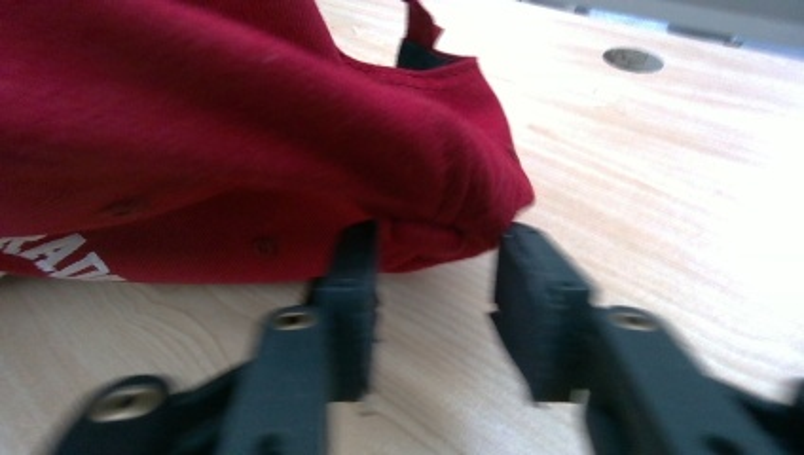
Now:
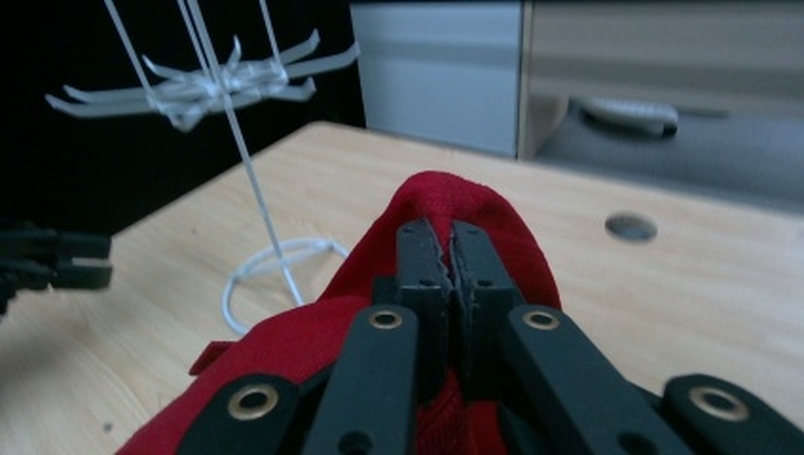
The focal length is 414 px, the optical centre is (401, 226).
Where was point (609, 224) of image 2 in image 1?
[608, 55]
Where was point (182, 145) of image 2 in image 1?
out of view
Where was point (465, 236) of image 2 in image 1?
on the gripper
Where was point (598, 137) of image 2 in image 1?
hidden
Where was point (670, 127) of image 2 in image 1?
hidden
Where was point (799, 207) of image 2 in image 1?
hidden
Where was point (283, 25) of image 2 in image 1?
out of view
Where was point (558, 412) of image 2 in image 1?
on the gripper
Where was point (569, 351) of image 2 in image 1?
on the gripper
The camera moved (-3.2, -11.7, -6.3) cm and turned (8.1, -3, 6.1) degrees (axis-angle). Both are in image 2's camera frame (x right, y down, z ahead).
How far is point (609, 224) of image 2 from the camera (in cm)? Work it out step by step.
Same point in image 1: (608, 55)
Lens distortion: small
With the camera's turn undone = (608, 55) rotated by (-8.1, 3, -6.1) degrees = (608, 95)
Shift in y = 95 - 224 = -129 px
Pixels from centre = 95 - 226 = -131 px
Depth = (focal length × move down - pixels from centre × move ahead) / shift = (414 × (-11.7) - (-131) × (-6.3)) / (-129) = (-4843.8 - 825.3) / (-129) = -5669.1 / (-129) = 43.9 cm
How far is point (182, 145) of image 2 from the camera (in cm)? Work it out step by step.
Same point in image 1: out of view, so can't triangulate
Depth by eye ≈ 110.9 cm
